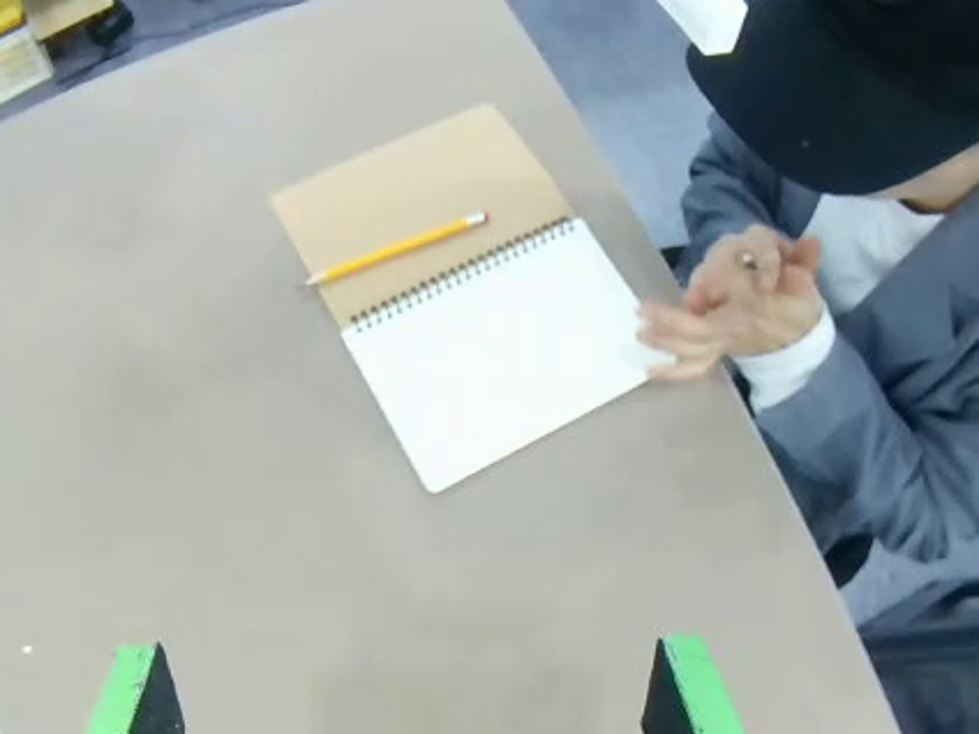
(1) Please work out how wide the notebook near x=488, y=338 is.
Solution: Roughly 20.6 cm.
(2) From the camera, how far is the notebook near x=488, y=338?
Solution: 60.5 cm or so.
